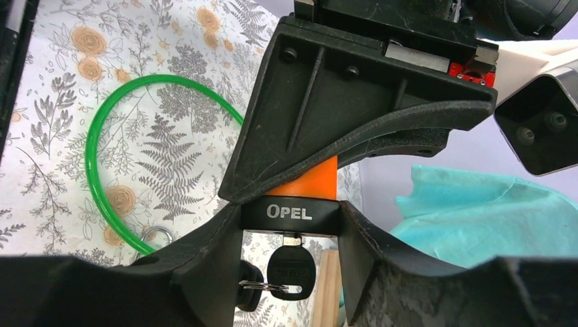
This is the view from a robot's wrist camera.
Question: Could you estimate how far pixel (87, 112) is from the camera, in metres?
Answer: About 0.369 metres

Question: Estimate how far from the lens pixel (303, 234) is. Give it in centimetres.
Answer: About 13.6 centimetres

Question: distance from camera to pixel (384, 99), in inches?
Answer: About 5.3 inches

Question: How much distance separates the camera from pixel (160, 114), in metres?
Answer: About 0.438 metres

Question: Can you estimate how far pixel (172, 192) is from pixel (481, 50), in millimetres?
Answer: About 404 millimetres

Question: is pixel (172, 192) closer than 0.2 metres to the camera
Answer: No

